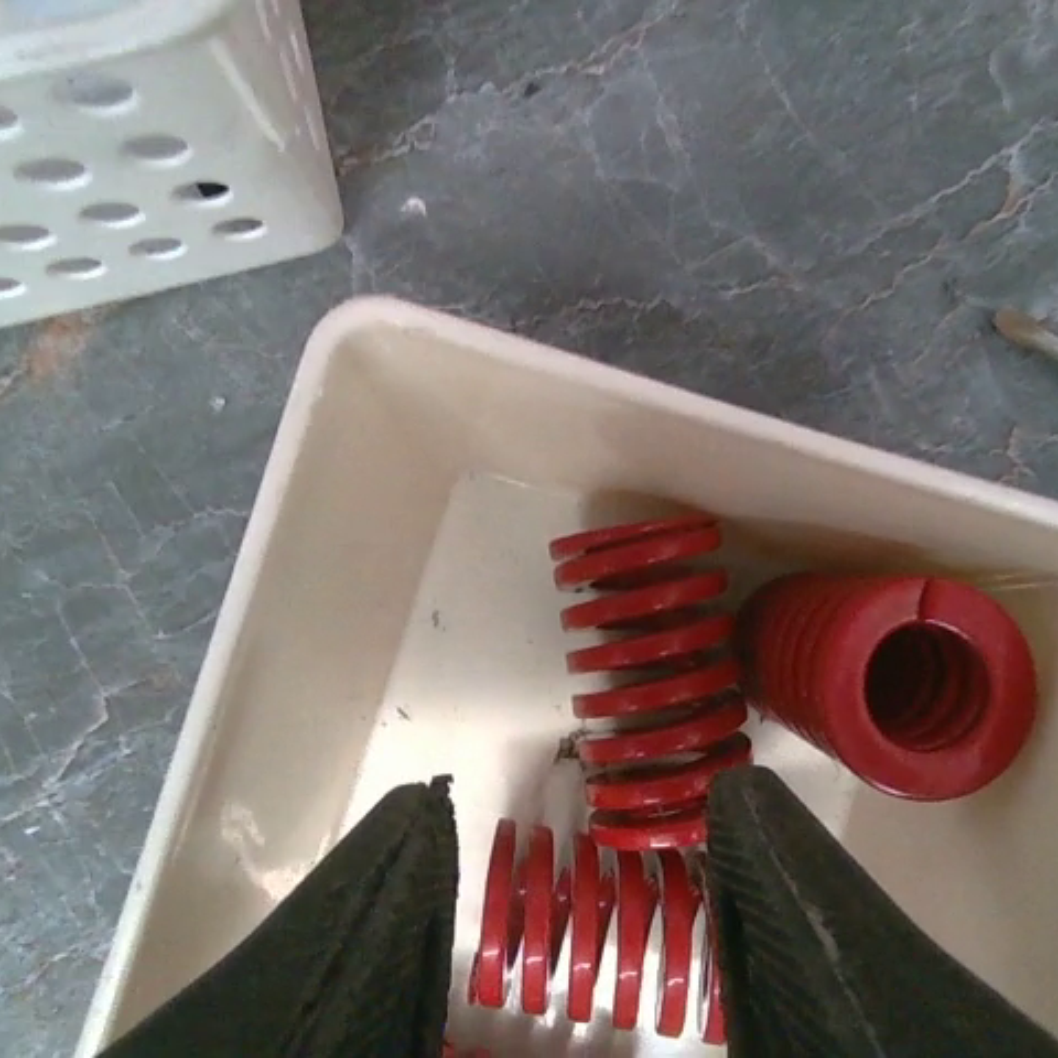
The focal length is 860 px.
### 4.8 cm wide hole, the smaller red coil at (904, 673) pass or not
yep

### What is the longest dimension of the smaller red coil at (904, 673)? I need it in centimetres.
4.3

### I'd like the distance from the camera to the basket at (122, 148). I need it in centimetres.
11.4

